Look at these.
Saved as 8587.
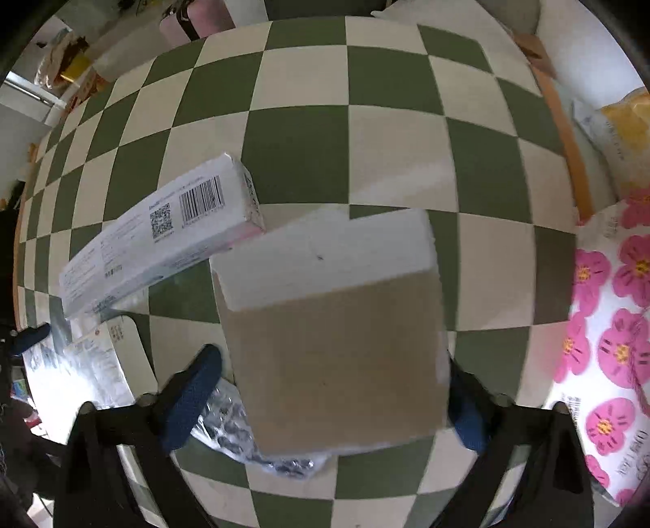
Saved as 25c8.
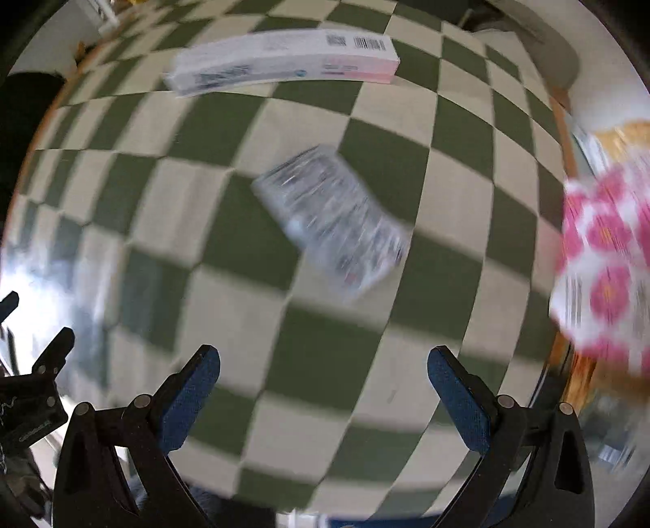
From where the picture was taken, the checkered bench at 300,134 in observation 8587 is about 15.5 cm away.
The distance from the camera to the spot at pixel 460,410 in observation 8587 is 7.2 cm.
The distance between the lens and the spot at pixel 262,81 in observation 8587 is 15.6 cm.
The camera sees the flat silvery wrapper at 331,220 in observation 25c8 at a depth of 18.0 cm.
